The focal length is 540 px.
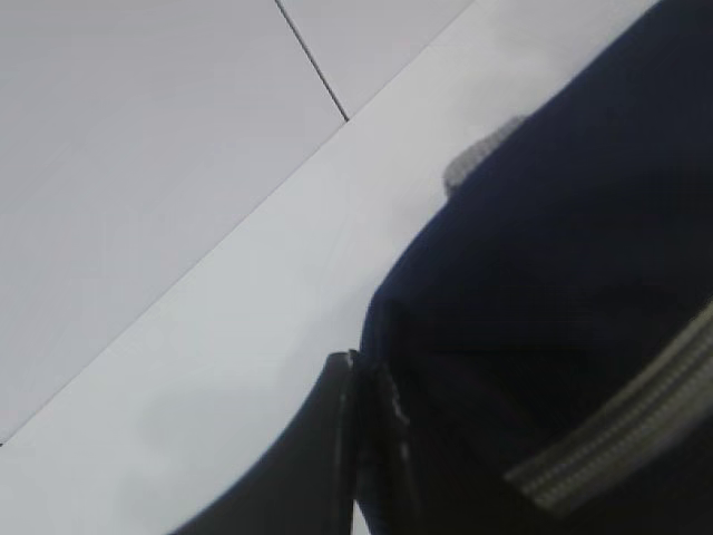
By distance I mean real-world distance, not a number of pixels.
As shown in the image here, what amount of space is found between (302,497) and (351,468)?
0.01 meters

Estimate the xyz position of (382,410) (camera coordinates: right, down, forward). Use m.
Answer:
(0.004, 0.026, 0.092)

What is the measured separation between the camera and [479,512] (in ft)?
0.21

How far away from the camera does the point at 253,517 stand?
6.4cm

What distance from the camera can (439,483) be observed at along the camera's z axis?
0.233 ft

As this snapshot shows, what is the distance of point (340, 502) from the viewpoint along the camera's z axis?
0.07 metres

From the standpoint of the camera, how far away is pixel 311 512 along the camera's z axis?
0.212ft

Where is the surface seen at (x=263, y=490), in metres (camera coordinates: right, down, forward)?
(-0.012, 0.030, 0.070)

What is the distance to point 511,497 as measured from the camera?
0.07 m

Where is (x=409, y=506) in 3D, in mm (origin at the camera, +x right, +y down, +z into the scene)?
(6, 30, 66)

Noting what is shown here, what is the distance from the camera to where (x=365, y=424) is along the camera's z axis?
0.10m

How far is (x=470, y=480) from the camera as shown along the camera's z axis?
7.2cm

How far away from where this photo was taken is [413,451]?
7.9 cm
